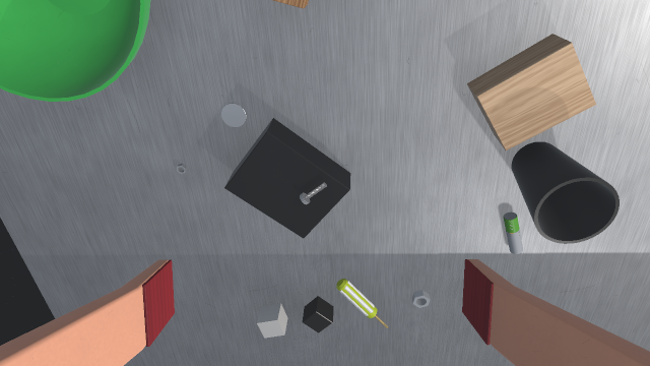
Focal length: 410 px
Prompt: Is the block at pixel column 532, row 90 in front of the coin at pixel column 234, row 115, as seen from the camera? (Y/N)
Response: Y

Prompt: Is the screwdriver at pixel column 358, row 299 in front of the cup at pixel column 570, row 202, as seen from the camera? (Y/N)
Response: N

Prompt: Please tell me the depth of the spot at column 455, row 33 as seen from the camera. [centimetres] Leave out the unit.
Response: 37.2

